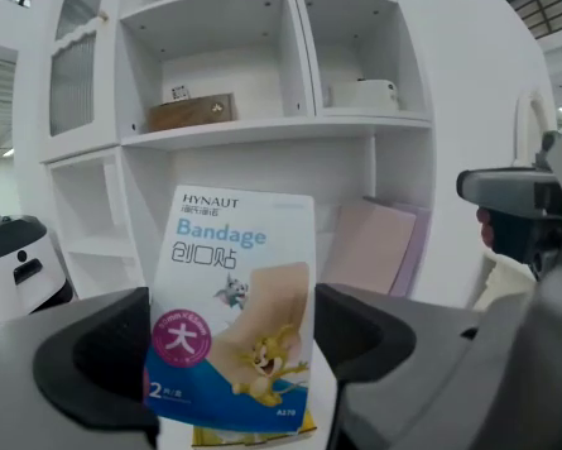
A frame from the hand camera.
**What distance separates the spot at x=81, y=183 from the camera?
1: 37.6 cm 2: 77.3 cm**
1

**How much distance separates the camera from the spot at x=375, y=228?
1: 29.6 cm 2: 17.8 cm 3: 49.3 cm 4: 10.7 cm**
3

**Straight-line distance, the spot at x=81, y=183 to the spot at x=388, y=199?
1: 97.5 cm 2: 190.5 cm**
1

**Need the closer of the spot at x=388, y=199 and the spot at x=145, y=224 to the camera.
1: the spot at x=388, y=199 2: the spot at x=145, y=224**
2

